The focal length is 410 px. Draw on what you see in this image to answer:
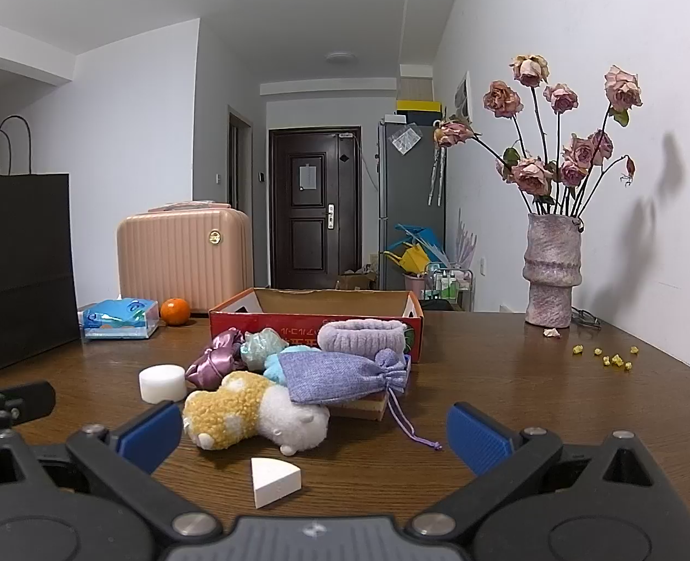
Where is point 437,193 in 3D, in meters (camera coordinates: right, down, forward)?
(0.765, -0.716, 3.259)

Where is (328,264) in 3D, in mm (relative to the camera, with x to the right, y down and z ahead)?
(-206, -200, 5153)

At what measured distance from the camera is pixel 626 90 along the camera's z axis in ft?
1.70

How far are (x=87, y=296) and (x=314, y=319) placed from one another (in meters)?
3.36

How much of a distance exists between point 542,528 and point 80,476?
9.2 centimetres

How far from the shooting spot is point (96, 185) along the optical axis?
294.4 centimetres

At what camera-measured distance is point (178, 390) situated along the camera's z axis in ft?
1.45

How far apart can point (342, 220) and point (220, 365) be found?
183.67 inches

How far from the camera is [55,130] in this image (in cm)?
288.4

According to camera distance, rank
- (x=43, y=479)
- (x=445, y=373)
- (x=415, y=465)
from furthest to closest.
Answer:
(x=445, y=373) → (x=415, y=465) → (x=43, y=479)

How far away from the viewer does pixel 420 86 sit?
12.145 feet

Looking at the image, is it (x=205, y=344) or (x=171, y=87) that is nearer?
(x=205, y=344)

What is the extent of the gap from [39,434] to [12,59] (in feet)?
11.25

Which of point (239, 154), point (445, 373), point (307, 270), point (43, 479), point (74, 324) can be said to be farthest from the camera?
point (307, 270)

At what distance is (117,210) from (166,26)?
164.5cm

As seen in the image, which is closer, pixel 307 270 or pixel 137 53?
pixel 137 53

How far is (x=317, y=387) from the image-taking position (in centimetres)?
36.3

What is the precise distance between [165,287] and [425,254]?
2306mm

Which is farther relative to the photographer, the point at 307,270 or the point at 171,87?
the point at 307,270

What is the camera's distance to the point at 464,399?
46.5 centimetres

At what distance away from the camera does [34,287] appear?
561mm

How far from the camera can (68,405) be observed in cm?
39.7

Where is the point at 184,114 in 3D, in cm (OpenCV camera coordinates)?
(-122.7, -131.7, 283.4)
